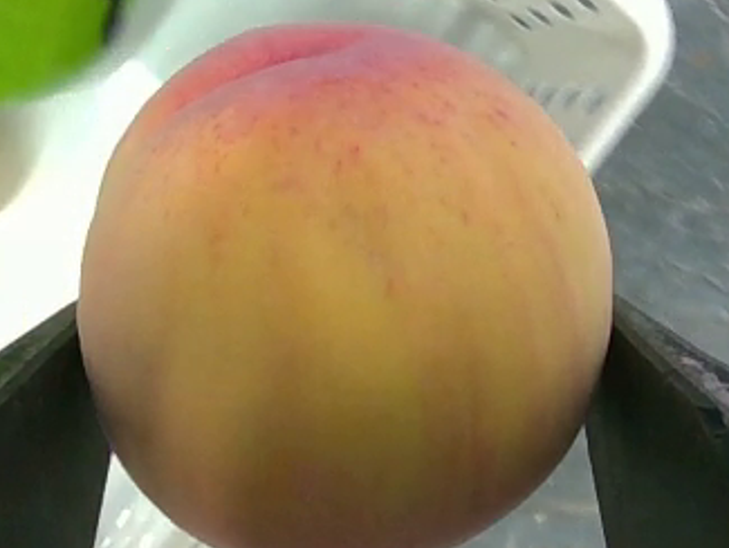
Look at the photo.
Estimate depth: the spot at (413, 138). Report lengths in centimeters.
about 10.2cm

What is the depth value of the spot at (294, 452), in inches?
about 3.9in

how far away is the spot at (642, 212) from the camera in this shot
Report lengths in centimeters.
about 31.0cm

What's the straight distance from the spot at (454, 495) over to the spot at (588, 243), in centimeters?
about 3.5cm

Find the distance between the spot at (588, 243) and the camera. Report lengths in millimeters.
about 112mm

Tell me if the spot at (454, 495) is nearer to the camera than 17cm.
yes

